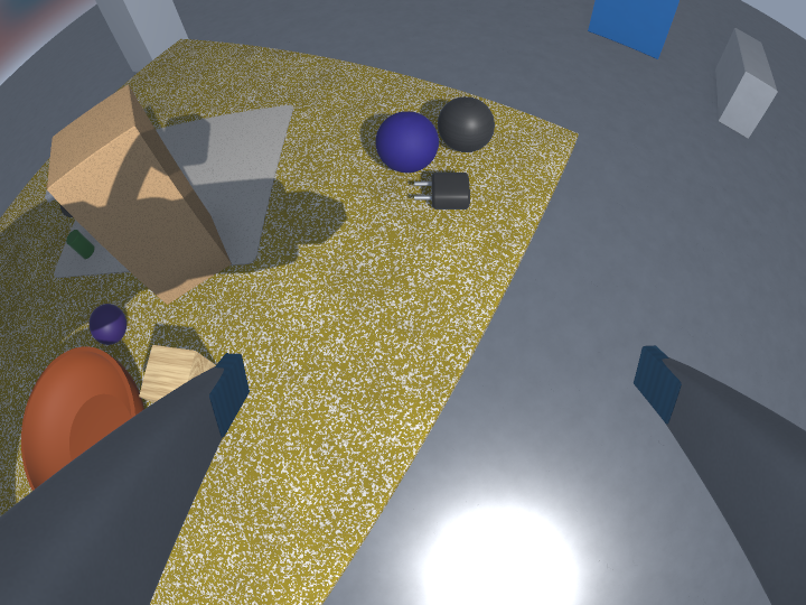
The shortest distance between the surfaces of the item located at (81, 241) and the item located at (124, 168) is 107 mm.
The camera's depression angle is 64°.
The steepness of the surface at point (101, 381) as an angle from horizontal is 33°.
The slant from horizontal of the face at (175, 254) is 90°.
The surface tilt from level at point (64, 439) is 27°.
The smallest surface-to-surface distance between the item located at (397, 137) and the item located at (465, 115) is 7 mm.
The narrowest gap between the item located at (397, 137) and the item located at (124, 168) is 186 mm.
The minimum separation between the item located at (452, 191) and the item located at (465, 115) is 33 mm.
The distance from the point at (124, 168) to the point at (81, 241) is 245 mm.
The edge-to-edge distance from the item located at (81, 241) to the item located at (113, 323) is 115 mm.
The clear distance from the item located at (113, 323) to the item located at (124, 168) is 46 mm.
